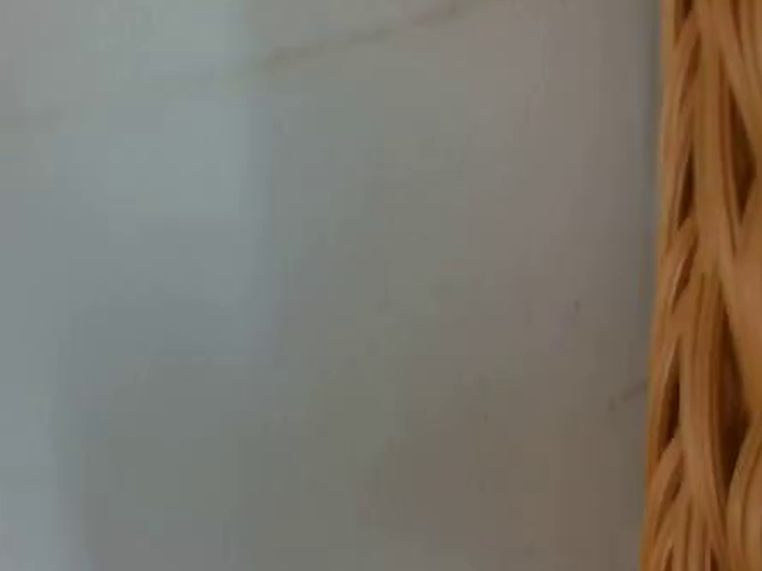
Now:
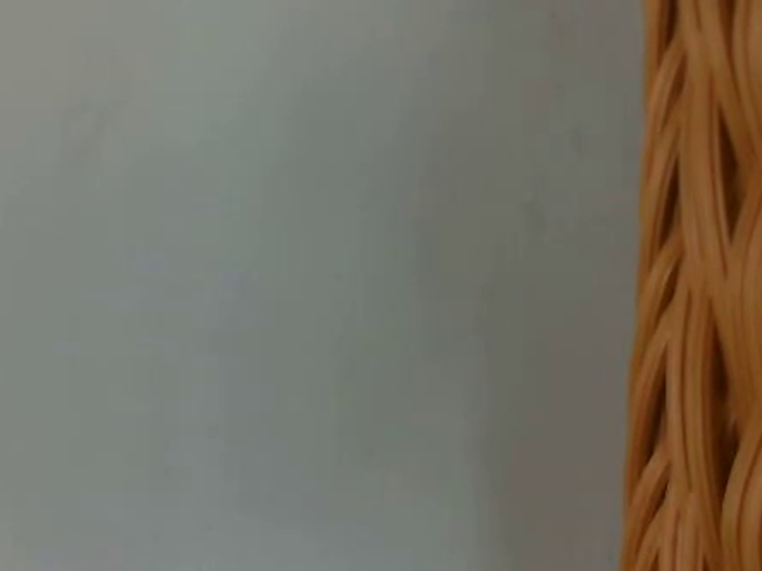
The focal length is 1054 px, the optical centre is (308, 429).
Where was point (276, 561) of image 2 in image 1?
out of view
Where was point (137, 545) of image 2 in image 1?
out of view
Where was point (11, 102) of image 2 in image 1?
out of view
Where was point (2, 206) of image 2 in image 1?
out of view
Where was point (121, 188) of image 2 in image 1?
out of view
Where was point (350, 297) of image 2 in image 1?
out of view
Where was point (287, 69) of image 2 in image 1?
out of view
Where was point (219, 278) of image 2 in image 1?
out of view
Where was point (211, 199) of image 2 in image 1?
out of view
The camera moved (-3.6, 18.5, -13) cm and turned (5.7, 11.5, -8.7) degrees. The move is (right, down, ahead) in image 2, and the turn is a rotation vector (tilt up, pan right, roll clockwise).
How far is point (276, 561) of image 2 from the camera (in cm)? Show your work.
In image 1: out of view, so can't triangulate
Estimated depth ≈ 25.7 cm
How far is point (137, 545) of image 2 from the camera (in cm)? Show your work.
In image 1: out of view, so can't triangulate
Estimated depth ≈ 24.3 cm
